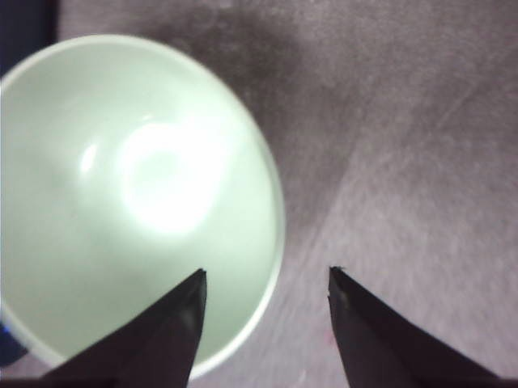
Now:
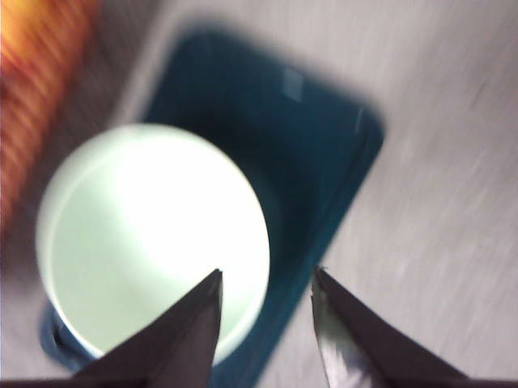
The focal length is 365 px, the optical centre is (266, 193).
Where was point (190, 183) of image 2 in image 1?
out of view
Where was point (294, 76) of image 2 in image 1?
out of view
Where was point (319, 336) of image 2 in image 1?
on the gripper
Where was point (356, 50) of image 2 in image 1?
out of view
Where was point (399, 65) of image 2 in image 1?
out of view
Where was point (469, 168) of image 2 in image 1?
out of view
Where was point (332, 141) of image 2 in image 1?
out of view
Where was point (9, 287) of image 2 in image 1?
out of view
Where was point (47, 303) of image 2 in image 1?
out of view
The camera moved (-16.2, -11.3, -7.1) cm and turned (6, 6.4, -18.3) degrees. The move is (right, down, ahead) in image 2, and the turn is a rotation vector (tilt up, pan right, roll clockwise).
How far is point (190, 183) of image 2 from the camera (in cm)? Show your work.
In image 1: out of view, so can't triangulate
Estimated depth ~ 23.5 cm
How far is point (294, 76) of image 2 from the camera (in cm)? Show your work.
In image 1: out of view, so can't triangulate
Estimated depth ~ 25.5 cm
